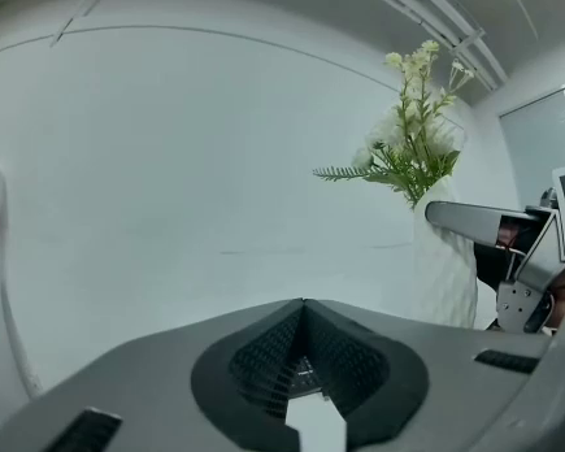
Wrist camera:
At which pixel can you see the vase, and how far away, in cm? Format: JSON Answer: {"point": [443, 269], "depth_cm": 17}
